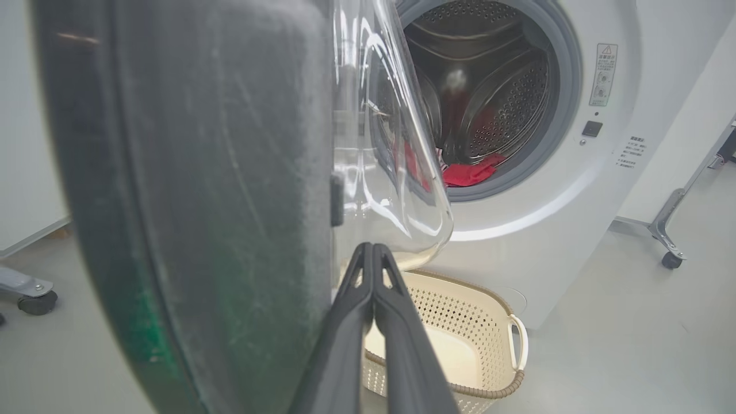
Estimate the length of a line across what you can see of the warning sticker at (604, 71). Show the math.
True span ≈ 7.7 cm
Edge pixels: (599, 106), (608, 44)
Span in pixels = √((608 − 599)² + (106 − 44)²) = 63 px
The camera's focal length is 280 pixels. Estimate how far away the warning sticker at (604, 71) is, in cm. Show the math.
Depth = focal length × true span / span in pixels = 280 × 7.7 / 63 = 34.2 cm
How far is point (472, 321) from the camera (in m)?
0.59
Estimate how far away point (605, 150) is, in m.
0.40
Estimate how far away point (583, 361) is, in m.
0.60
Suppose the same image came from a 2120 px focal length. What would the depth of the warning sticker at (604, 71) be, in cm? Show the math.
Depth = focal length × true span / span in pixels = 2120 × 7.7 / 63 = 259.1 cm
